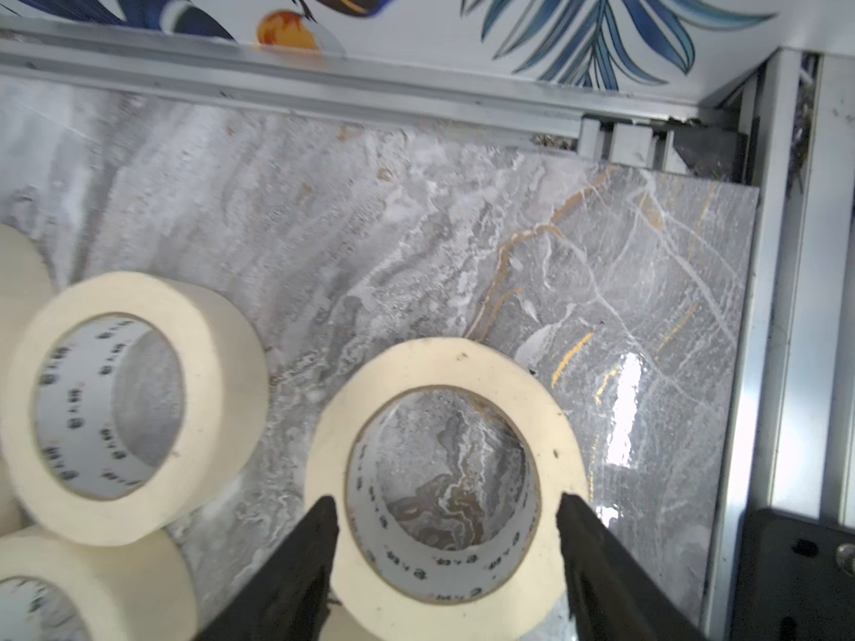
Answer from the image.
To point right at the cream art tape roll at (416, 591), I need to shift 1.5 cm left and 7.0 cm down.
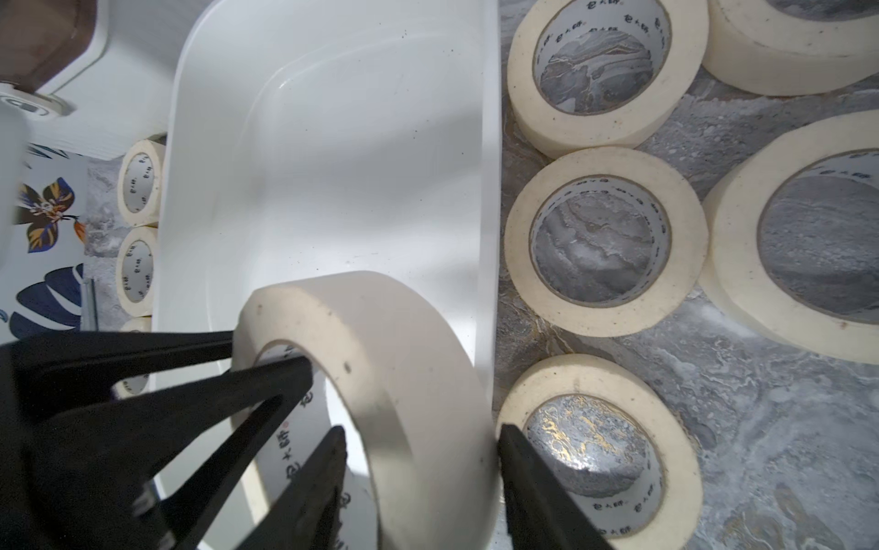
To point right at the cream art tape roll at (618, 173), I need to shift 12.1 cm right and 5.1 cm up.
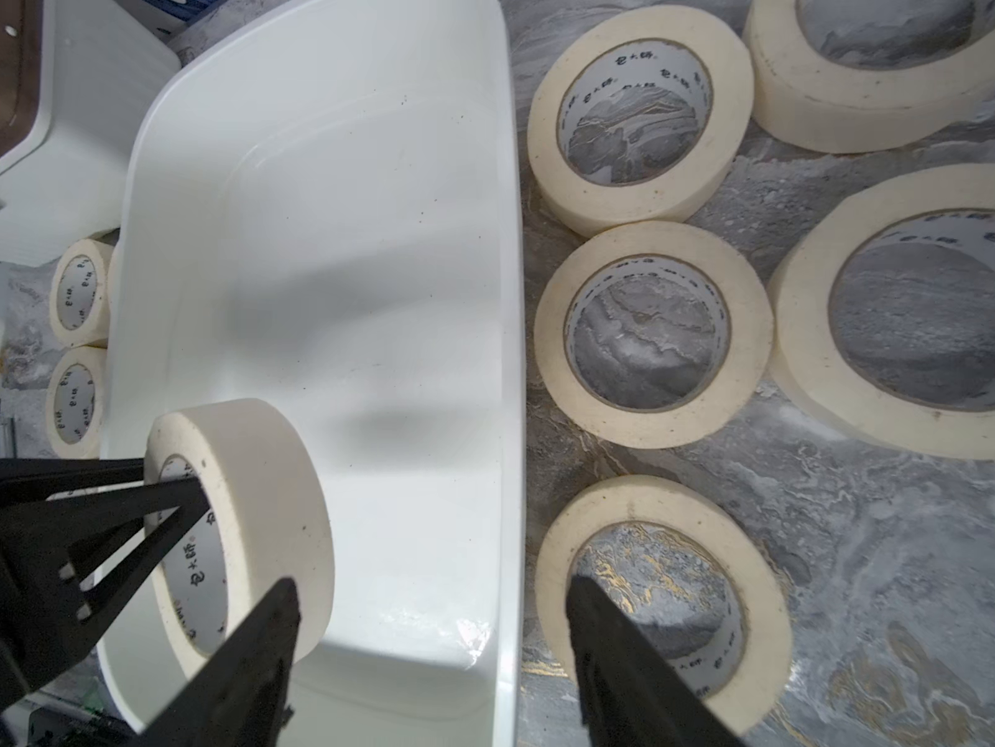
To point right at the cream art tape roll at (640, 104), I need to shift 12.9 cm right and 10.8 cm up.
